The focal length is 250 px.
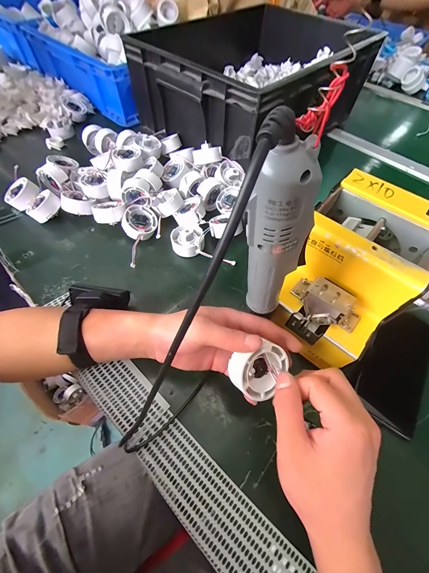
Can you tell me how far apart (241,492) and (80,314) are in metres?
0.25

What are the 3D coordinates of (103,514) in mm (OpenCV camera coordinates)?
(-164, 337, 366)

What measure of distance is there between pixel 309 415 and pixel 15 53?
1269 millimetres

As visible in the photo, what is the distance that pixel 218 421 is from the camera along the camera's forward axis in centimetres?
28.4

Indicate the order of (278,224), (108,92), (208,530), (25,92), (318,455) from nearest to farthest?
(278,224), (318,455), (208,530), (108,92), (25,92)

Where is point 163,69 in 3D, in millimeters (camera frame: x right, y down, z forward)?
(-93, -396, 453)

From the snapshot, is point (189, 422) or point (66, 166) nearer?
point (189, 422)

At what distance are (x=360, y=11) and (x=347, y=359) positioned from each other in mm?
1408

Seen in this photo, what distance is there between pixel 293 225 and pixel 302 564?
296mm

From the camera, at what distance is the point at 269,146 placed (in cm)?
10.1

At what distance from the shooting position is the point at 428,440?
0.28 metres

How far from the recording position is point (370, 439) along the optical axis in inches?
7.12

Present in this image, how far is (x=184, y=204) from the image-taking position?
0.43m

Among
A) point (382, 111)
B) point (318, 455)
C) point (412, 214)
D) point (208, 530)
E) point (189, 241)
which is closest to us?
point (318, 455)

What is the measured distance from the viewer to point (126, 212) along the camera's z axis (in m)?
0.40

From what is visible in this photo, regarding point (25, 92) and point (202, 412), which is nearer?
point (202, 412)

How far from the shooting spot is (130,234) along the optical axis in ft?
1.35

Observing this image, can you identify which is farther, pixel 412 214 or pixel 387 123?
pixel 387 123

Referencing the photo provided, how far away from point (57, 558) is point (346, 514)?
15.60 inches

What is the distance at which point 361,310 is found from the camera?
268 millimetres

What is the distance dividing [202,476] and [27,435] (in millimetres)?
992

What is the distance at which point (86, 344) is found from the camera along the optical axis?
268mm

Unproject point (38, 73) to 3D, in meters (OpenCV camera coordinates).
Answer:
(-0.521, -0.632, 0.734)
